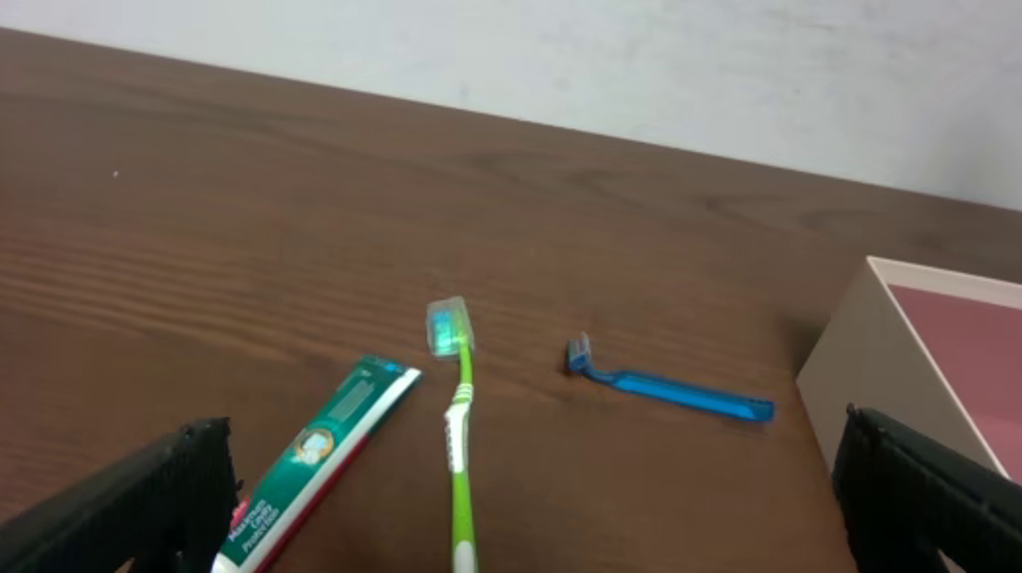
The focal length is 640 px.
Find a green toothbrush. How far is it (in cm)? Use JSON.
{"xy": [451, 340], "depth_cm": 33.2}
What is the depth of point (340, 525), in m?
0.25
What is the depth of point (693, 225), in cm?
50.2
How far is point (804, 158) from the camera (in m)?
0.62
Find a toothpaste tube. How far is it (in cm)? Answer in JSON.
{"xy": [291, 488], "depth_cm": 23.9}
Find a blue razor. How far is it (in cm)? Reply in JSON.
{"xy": [746, 408], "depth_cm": 33.0}
